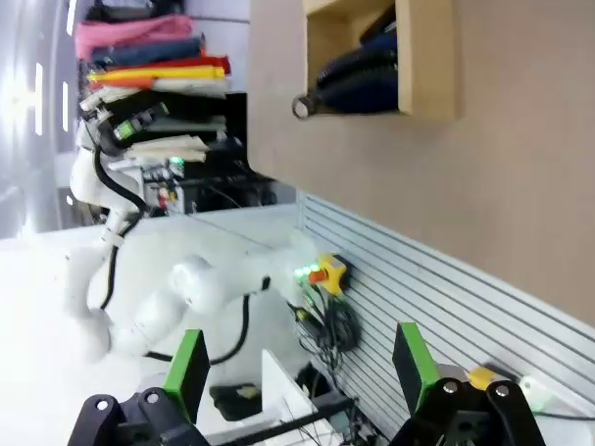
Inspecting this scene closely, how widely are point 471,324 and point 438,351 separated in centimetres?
11.1

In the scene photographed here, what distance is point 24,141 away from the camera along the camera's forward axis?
11.156ft

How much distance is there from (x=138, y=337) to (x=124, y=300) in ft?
3.244

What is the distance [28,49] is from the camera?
3.186 m

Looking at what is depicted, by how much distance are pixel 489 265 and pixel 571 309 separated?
0.395 feet

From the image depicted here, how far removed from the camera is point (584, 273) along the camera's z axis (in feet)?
0.903

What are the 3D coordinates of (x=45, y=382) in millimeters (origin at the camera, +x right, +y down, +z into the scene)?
(-1144, 717, 1206)

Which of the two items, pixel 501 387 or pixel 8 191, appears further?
pixel 8 191

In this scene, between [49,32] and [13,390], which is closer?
[13,390]

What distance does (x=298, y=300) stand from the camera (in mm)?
997

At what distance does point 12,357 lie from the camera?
1.148 m

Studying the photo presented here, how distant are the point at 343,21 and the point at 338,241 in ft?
1.804

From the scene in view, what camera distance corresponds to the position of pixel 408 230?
511 millimetres

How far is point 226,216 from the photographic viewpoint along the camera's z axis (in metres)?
2.101

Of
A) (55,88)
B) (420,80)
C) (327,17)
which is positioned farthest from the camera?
(55,88)

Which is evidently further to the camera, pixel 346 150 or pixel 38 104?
pixel 38 104

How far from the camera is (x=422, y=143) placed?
46.4 cm

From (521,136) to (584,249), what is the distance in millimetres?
139

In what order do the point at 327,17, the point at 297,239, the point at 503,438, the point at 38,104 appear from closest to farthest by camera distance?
the point at 503,438
the point at 327,17
the point at 297,239
the point at 38,104

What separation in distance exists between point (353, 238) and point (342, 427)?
54.1cm

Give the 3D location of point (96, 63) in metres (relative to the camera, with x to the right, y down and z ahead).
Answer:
(-1.072, -0.863, 1.559)

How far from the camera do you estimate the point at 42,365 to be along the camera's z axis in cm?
122.0

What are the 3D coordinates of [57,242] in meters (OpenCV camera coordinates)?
(-1.241, 0.094, 1.545)
